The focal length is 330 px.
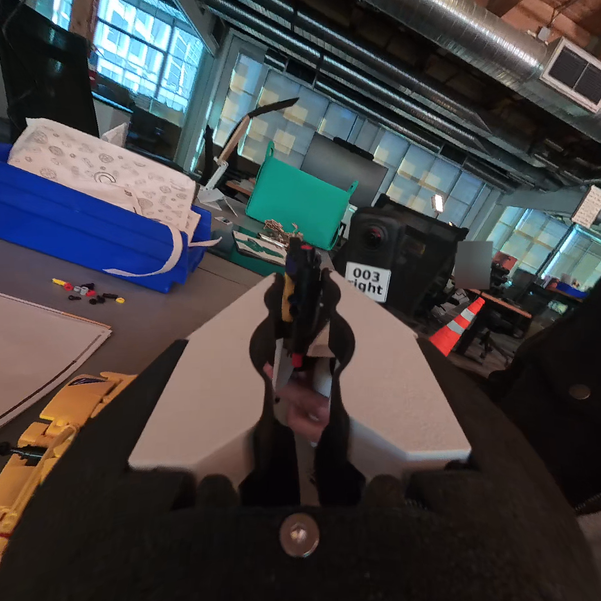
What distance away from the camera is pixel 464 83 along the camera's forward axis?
467.9cm

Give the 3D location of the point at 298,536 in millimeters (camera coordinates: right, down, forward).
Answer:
(0, 37, 51)

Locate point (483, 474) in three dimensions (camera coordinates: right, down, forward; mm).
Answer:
(35, 33, 61)

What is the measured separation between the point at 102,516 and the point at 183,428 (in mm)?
19

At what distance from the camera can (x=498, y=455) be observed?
6.3cm

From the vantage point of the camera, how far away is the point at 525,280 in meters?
4.674

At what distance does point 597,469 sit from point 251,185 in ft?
10.836

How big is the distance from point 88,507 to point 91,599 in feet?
0.055

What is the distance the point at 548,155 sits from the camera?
15.881ft

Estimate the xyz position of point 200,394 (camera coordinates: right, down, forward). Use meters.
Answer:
(-0.023, 0.022, 0.078)

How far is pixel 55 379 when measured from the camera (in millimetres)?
277

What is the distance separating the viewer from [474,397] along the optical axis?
0.076 meters

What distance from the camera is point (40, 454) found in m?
0.177

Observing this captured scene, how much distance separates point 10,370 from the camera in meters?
0.268

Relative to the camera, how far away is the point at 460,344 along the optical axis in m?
3.499
